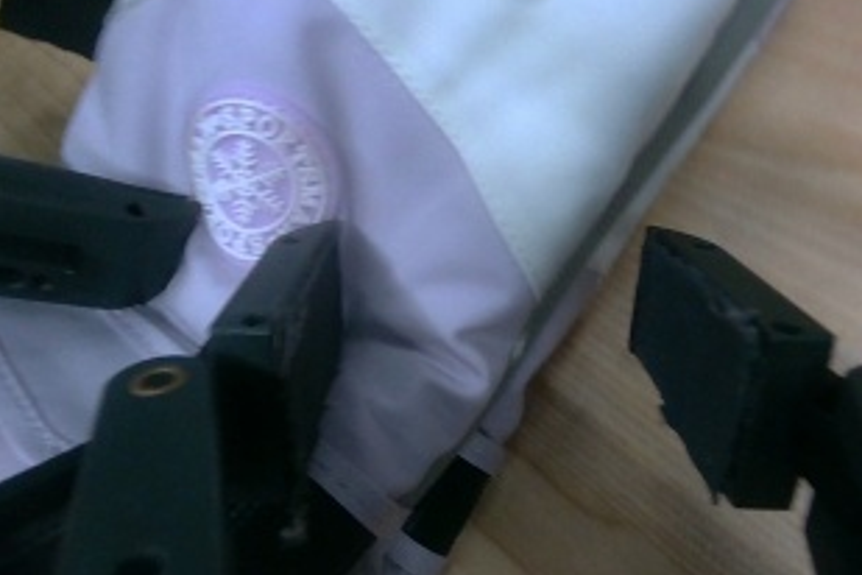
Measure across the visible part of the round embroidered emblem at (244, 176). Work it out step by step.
Real span ≈ 2.1 cm
Edge pixels: (197, 191), (320, 153)
Apparent span = sqrt((320 - 197)^2 + (191 - 153)^2) = 129 px
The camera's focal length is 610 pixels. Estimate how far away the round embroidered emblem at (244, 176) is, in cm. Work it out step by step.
Distance from the camera = focal length * real span / apparent span = 610 * 2.1 / 129 = 9.9 cm
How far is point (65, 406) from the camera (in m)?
0.103
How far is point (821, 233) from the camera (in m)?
0.126
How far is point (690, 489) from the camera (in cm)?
11.1
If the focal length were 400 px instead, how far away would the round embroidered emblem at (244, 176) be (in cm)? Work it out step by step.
Distance from the camera = focal length * real span / apparent span = 400 * 2.1 / 129 = 6.5 cm
